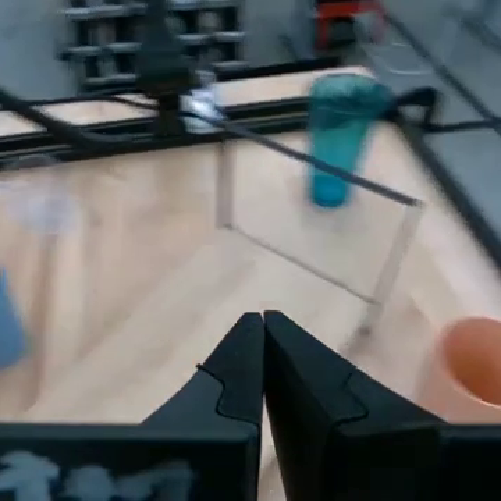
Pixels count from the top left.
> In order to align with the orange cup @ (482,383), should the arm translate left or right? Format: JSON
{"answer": "right"}
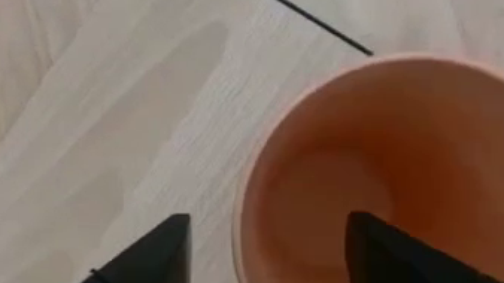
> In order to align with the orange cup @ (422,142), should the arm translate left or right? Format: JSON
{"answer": "right"}
